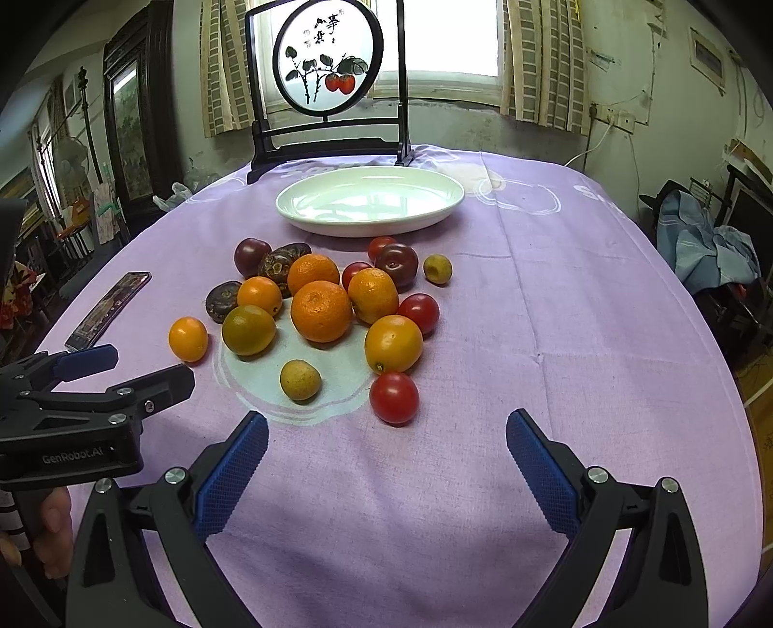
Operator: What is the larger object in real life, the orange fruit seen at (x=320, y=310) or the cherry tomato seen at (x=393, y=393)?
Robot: the orange fruit
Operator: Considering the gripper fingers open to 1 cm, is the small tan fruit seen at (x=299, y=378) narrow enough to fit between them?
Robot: no
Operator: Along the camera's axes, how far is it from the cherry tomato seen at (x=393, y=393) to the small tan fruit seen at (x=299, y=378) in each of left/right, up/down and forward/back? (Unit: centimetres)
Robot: 5.7 cm to the left, 0.5 cm up, 1.2 cm forward
